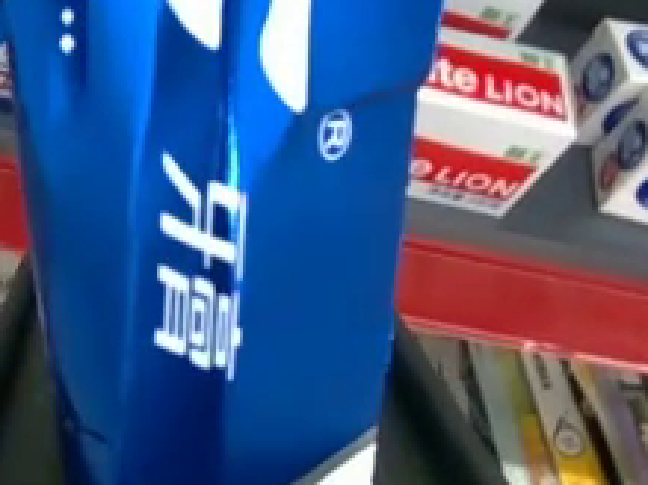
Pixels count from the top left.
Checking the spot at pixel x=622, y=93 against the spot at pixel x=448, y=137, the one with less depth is the spot at pixel x=448, y=137.
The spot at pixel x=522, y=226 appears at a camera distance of 43 cm.
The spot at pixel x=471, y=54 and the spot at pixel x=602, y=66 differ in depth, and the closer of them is the spot at pixel x=471, y=54.
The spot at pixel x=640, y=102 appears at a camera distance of 45 cm.
